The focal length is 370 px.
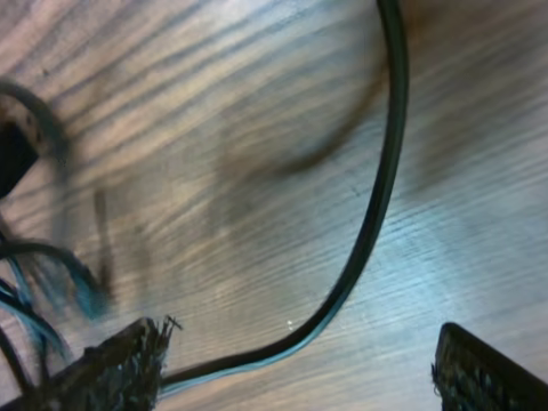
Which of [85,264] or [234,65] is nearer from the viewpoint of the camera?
[234,65]

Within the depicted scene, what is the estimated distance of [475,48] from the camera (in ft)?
0.299

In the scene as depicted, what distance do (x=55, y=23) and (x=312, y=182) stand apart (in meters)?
0.091

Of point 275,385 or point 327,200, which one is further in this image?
point 275,385

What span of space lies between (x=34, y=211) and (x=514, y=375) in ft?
0.564

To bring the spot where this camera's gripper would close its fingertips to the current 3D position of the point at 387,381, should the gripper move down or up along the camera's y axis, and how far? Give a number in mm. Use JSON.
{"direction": "down", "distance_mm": 47}

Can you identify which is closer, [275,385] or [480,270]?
[480,270]

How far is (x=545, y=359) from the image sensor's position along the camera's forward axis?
13.8 cm

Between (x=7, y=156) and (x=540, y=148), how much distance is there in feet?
0.581

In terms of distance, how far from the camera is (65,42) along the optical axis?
4.61 inches

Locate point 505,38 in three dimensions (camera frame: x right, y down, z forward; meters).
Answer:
(0.059, -0.042, 0.088)

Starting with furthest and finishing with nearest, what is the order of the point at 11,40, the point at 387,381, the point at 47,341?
the point at 47,341 → the point at 387,381 → the point at 11,40

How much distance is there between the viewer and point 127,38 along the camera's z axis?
0.112 metres

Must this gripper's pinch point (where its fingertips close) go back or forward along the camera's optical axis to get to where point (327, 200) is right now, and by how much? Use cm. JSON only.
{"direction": "forward", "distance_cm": 3.0}

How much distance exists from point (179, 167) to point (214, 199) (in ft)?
0.053

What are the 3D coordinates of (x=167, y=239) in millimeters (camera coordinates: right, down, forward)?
(-42, 13, 150)

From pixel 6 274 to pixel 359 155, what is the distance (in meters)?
0.175

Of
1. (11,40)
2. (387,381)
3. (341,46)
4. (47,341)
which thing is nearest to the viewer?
(341,46)

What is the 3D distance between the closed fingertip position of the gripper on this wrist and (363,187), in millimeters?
52

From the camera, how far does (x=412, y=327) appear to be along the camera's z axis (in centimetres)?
14.5

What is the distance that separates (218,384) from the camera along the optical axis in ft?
0.639

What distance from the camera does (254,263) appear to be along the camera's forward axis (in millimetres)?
146

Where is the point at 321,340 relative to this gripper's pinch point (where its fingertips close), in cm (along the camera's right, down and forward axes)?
(1.3, 2.5, 6.6)

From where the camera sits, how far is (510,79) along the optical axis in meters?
0.092

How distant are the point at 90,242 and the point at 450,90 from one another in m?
0.147

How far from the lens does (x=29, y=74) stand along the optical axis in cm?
12.6

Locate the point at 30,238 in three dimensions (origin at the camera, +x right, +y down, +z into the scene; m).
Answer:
(-0.104, 0.014, 0.168)
